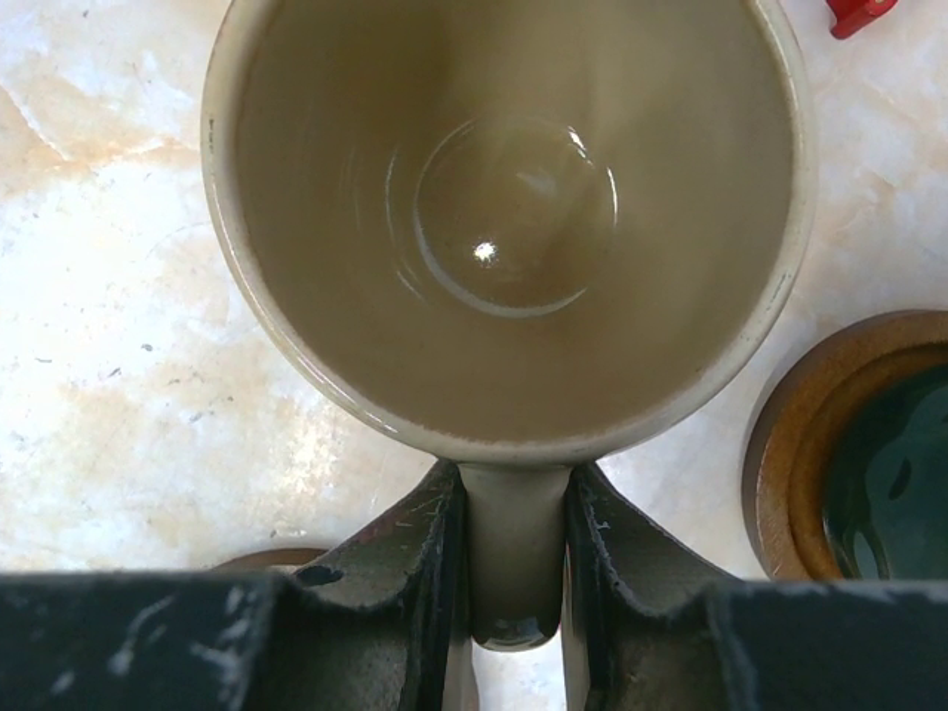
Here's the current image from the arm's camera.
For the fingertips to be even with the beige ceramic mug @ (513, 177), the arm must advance 43 mm.
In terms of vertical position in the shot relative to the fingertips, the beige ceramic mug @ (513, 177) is further up.
